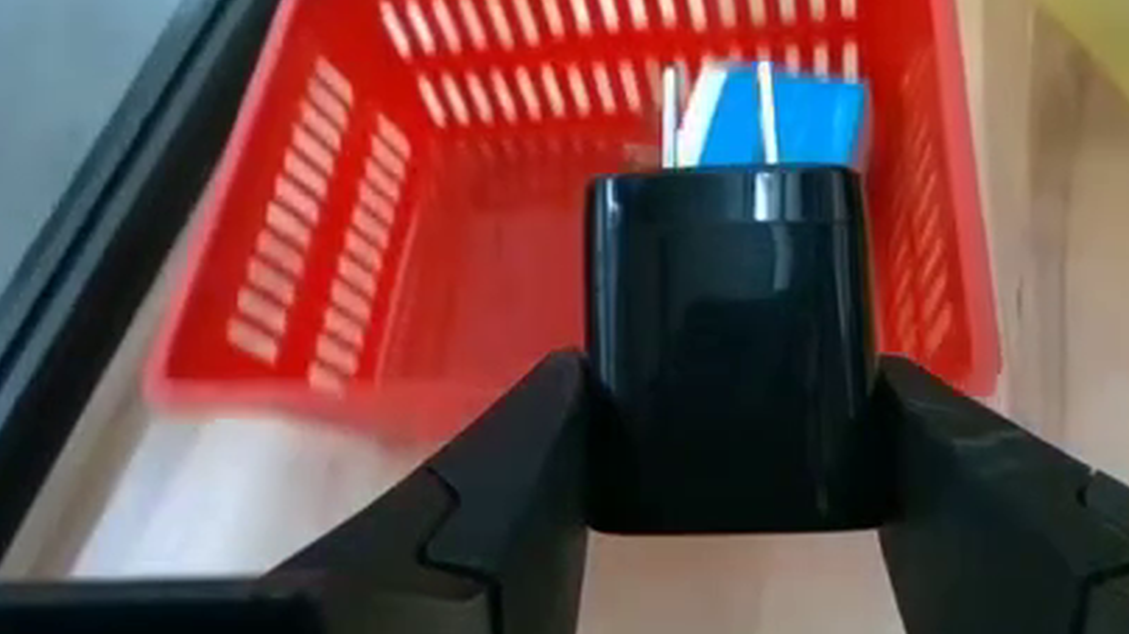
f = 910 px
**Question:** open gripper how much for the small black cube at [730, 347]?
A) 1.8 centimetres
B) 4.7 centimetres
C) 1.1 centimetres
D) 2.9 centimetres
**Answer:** D)

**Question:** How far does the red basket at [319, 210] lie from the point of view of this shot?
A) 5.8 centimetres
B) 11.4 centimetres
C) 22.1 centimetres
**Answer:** C)

